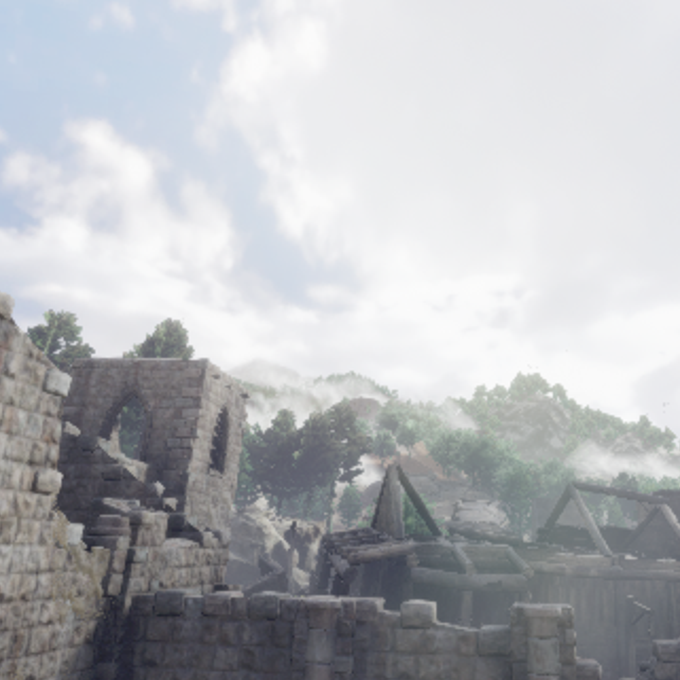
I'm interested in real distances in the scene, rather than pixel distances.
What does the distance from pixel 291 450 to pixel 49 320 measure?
87.5 feet

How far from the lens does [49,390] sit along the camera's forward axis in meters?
14.9

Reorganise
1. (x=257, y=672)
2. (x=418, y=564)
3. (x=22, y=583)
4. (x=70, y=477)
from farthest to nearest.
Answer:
(x=418, y=564)
(x=70, y=477)
(x=257, y=672)
(x=22, y=583)

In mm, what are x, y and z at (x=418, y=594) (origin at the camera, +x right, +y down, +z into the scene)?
(3380, 9879, 28357)

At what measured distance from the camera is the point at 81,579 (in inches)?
637

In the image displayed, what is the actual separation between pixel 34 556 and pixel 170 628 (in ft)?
12.4

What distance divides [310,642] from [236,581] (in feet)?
117

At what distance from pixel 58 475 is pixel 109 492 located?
9003 mm

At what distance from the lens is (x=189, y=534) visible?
837 inches

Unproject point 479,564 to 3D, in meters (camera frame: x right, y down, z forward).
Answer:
(5.94, 8.98, 28.62)

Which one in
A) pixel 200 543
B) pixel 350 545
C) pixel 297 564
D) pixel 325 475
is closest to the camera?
pixel 200 543

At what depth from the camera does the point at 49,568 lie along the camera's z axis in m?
15.2

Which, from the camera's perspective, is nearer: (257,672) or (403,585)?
(257,672)

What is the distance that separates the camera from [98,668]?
1680 cm

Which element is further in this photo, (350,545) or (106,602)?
(350,545)

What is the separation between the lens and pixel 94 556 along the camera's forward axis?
54.1ft

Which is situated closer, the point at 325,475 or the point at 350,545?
the point at 350,545

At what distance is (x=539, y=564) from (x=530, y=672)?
611 inches

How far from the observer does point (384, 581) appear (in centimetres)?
3042

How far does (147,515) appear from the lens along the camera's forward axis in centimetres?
1780

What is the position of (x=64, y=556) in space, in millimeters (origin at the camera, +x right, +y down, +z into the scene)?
(-5470, 4278, 15608)

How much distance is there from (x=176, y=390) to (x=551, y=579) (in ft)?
57.9

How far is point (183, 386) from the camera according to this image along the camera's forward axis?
30.8 m
